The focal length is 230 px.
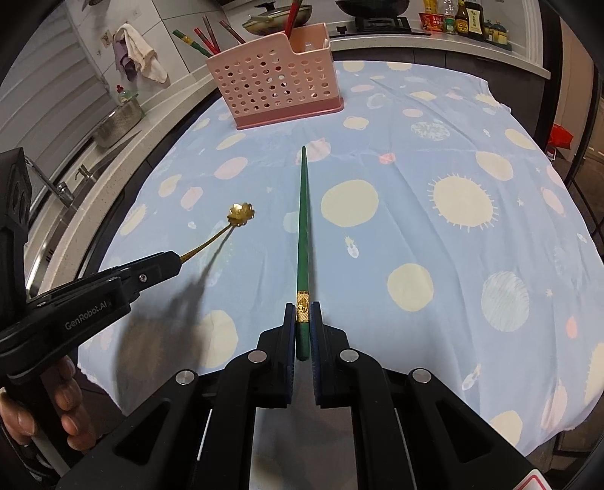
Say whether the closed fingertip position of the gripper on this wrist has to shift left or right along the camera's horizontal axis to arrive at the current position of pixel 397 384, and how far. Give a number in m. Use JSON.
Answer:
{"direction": "right", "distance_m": 0.030}

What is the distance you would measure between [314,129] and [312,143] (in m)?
0.038

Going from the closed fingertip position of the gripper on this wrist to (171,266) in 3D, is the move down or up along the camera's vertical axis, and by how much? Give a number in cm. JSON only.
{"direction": "up", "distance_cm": 2.7}

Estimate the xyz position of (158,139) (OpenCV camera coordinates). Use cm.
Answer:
(-34.5, -27.2, 43.0)

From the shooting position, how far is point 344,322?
0.479 feet

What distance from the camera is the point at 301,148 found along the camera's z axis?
0.860 ft

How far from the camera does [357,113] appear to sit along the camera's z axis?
285 mm

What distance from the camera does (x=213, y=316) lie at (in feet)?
0.568

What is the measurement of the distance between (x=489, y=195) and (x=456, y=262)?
0.089 m

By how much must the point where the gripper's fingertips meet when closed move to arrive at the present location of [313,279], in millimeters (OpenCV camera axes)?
(6, -18, 40)

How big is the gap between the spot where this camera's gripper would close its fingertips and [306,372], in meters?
0.038

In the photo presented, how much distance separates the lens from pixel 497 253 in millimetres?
136

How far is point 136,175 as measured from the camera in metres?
0.390

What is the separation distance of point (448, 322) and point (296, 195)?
0.170 m

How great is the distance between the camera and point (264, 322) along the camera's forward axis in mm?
160

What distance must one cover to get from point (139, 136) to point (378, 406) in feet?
2.151

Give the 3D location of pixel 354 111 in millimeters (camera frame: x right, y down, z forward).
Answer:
(74, -207, 290)

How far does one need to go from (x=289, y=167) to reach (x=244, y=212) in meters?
0.075

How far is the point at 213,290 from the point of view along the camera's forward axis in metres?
0.187

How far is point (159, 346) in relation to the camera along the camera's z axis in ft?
0.556

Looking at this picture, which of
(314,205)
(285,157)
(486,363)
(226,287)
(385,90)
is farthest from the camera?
(385,90)

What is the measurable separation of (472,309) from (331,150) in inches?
8.35

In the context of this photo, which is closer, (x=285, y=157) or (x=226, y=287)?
(x=226, y=287)

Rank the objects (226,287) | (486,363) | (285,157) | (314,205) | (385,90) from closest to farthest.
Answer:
(486,363), (226,287), (314,205), (285,157), (385,90)

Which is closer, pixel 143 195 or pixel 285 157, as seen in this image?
pixel 285 157

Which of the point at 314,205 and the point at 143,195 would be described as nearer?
the point at 314,205

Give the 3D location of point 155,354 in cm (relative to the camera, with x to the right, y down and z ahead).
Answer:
(-13.4, 9.2, 16.6)
